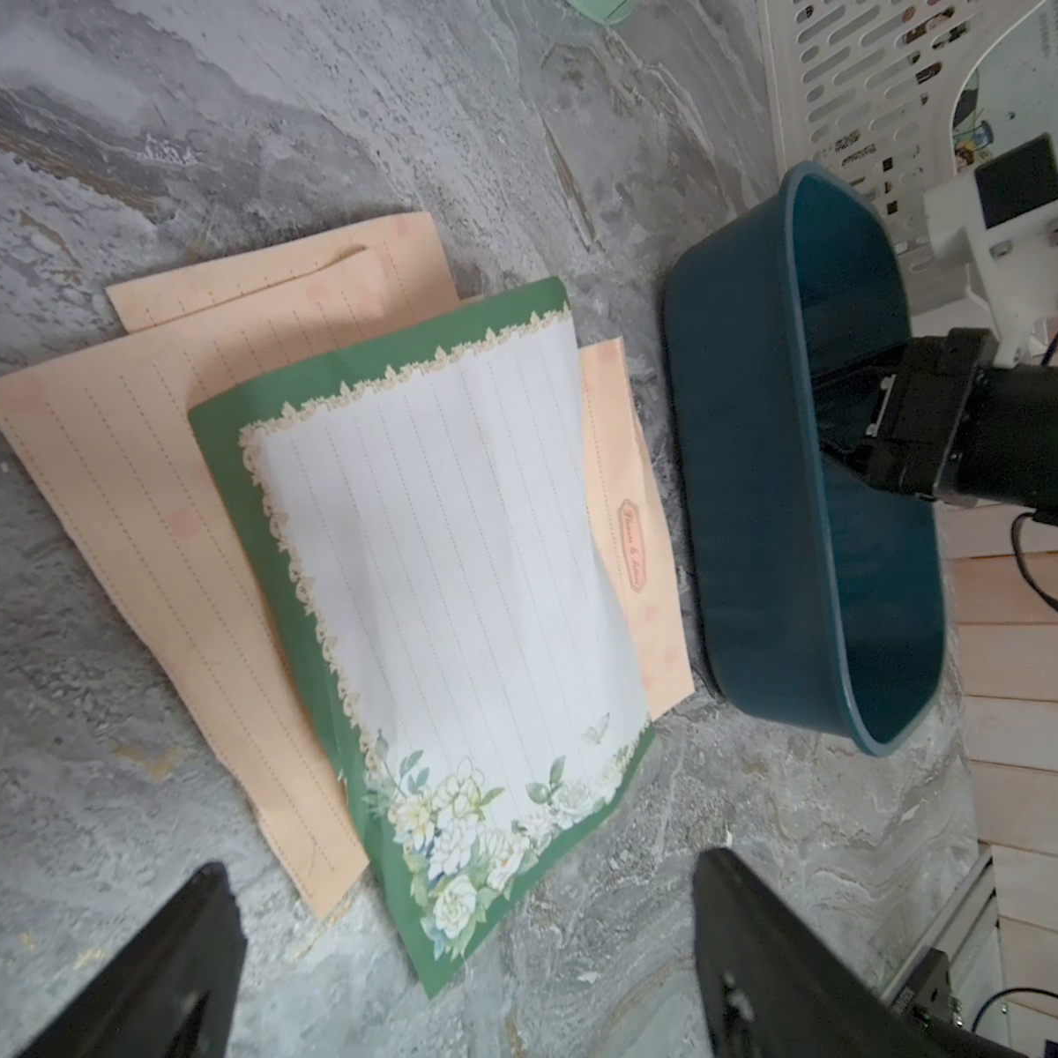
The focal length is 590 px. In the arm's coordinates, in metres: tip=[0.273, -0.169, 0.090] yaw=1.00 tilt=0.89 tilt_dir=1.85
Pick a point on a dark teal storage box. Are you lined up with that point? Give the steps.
Dark teal storage box: at (785, 295)
Spot straight below the gripper: (292, 792)
Error right in the picture ≈ 0.164 m
Error up in the picture ≈ 0.158 m
Picture right, in the arm's axes = (cos(yaw), sin(yaw)) = (cos(1.00), sin(1.00)) = (0.540, 0.841)
Picture up, in the arm's axes = (-sin(yaw), cos(yaw)) = (-0.841, 0.540)
Move = error right × picture right + error up × picture up = 0.164 × (0.540, 0.841) + 0.158 × (-0.841, 0.540) = (-0.044, 0.223) m
New position = tip + move = (0.273, -0.169) + (-0.044, 0.223) = (0.229, 0.054) m
Distance to move = √((-0.044)² + 0.223²) = 0.227 m
Lined up (within 0.02 m)? 0.227 ≥ 0.02, so no
